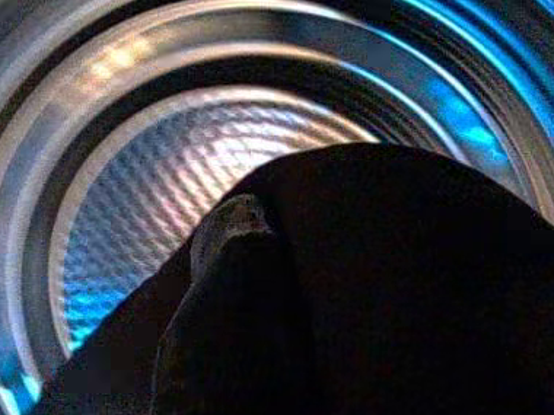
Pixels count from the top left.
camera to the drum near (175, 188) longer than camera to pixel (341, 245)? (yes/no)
Yes.
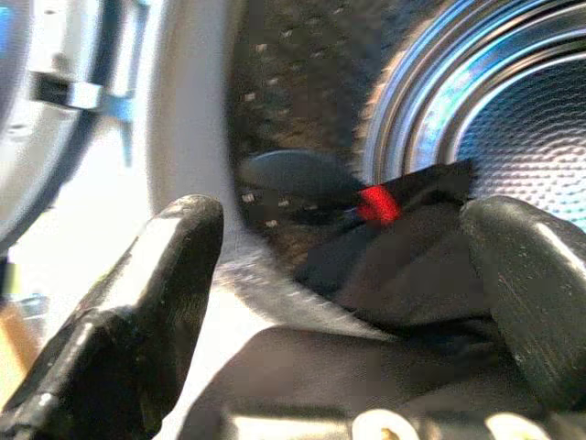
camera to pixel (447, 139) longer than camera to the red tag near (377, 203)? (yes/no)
Yes.
